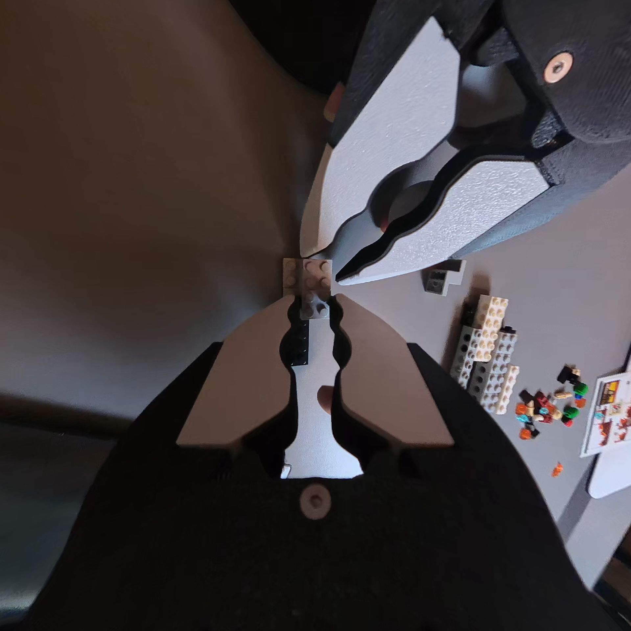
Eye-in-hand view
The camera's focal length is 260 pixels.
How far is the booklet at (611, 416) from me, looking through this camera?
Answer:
The camera is 29.1 cm from the booklet at (611, 416).
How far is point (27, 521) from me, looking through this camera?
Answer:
The camera is 12.3 cm from point (27, 521).
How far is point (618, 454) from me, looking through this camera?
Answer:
The camera is 31.6 cm from point (618, 454).
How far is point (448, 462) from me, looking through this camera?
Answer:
The camera is 6.0 cm from point (448, 462).
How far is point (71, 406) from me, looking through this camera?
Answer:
The camera is 13.1 cm from point (71, 406).
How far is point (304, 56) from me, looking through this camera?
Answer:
The camera is 12.0 cm from point (304, 56).
